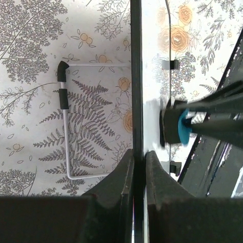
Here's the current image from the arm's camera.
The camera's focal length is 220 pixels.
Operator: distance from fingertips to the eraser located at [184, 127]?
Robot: 7.1 centimeters
